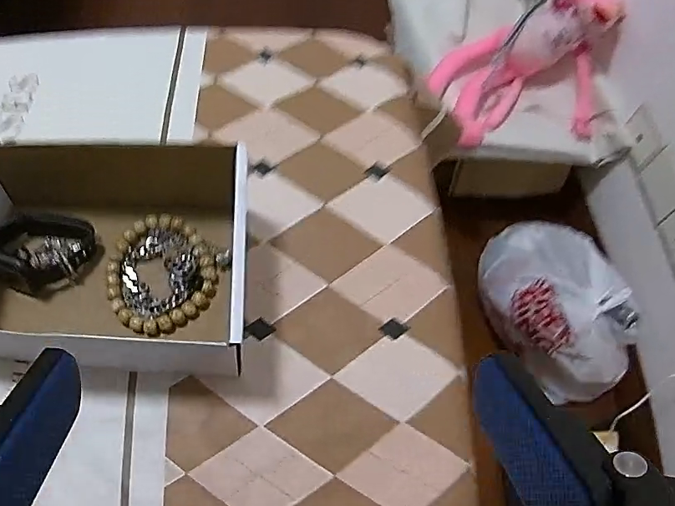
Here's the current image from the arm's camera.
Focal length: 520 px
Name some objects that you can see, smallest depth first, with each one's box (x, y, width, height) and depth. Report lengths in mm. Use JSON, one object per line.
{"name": "silver metal chain", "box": [16, 235, 76, 46], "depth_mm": 310}
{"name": "silver metal chain", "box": [119, 228, 112, 90], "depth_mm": 321}
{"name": "wooden bead bracelet", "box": [107, 214, 124, 123], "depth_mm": 321}
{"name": "white plastic bag", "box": [479, 222, 158, 182], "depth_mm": 631}
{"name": "white wall socket", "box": [626, 104, 39, 65], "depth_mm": 641}

